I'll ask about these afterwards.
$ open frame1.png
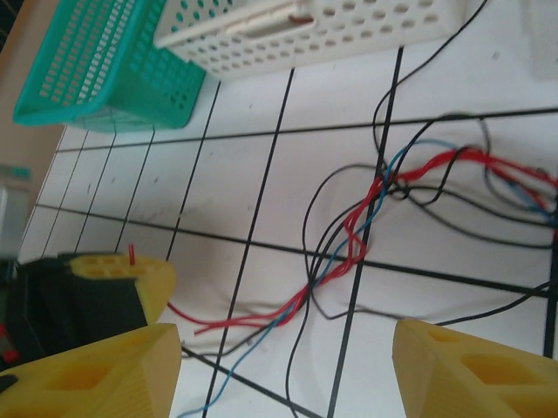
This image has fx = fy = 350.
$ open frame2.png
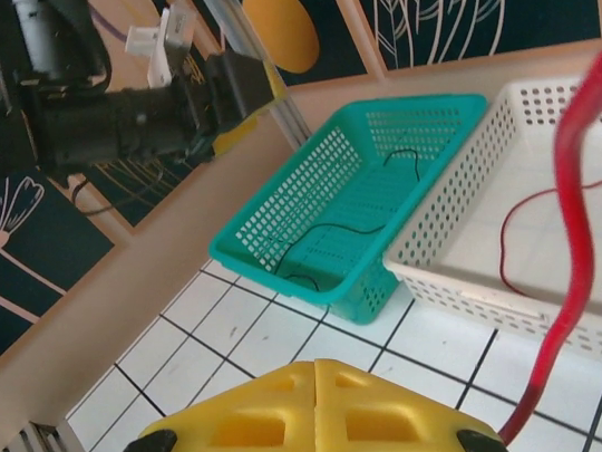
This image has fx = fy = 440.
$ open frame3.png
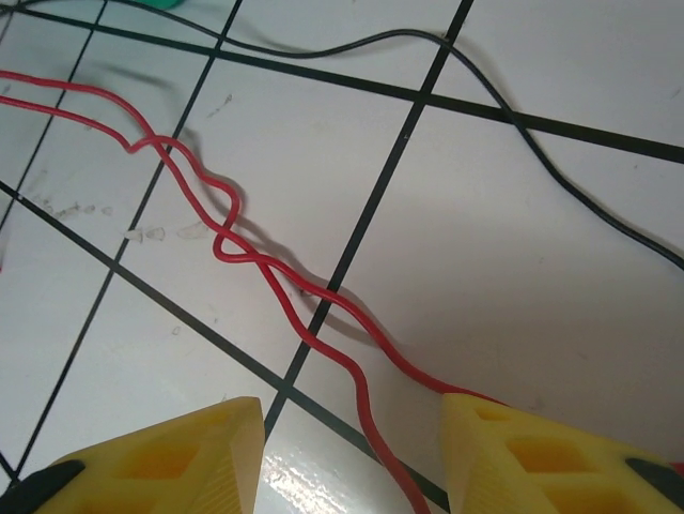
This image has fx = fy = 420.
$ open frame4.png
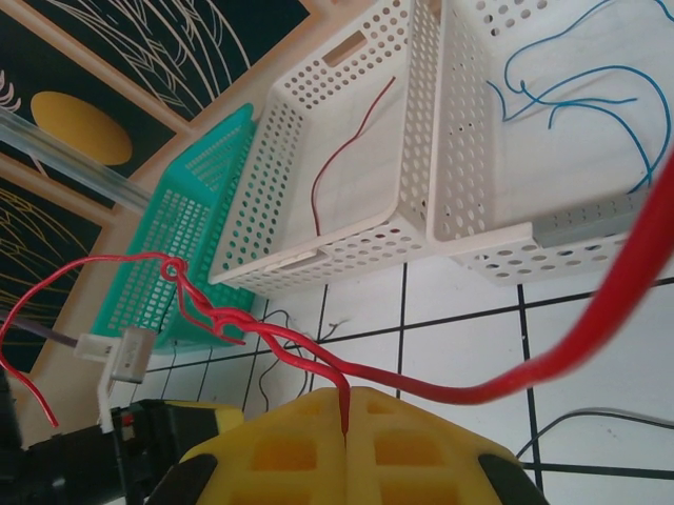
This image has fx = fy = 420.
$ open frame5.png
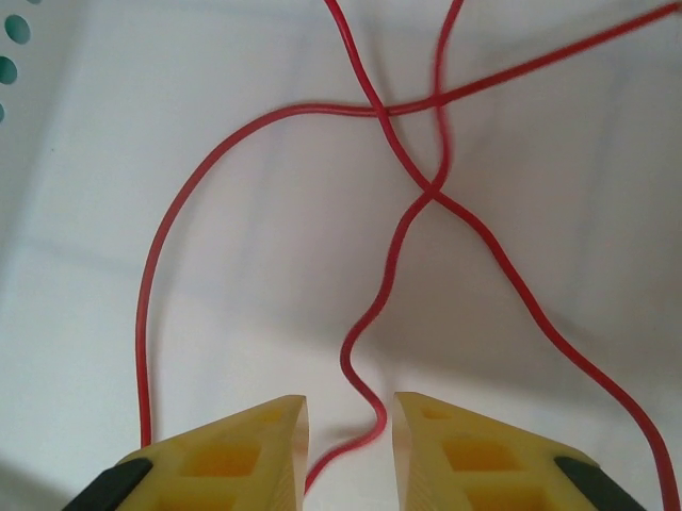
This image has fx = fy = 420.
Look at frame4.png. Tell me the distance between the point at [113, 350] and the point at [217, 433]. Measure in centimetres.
They're about 10.2 cm apart.
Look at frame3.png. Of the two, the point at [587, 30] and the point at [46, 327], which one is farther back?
The point at [46, 327].
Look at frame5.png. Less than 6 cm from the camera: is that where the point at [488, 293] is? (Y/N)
N
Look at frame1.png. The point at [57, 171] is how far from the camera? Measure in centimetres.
The depth is 58.1 cm.
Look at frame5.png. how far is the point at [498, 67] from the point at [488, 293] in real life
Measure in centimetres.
Estimated: 7.0 cm.
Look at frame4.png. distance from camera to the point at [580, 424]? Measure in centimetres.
Roughly 23.2 cm from the viewpoint.
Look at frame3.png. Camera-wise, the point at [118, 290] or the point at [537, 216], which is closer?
The point at [537, 216] is the nearer one.
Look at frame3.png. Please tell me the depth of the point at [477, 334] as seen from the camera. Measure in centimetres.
Depth: 11.0 cm.
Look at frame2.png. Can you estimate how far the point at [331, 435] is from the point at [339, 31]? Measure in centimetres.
Roughly 75.5 cm.
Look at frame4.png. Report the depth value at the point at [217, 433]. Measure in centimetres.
Approximately 32.3 cm.
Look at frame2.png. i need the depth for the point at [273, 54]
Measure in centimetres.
The depth is 86.5 cm.
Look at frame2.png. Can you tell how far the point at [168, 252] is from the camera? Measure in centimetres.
Estimated at 82.1 cm.
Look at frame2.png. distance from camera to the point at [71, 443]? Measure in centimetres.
Roughly 61.5 cm.
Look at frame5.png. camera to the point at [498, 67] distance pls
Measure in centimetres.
I'd say 12.9 cm.
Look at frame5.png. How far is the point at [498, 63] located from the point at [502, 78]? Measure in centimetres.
Roughly 0.5 cm in a straight line.
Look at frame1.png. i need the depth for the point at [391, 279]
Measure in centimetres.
About 21.0 cm.
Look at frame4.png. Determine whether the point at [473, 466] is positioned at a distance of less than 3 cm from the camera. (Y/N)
N
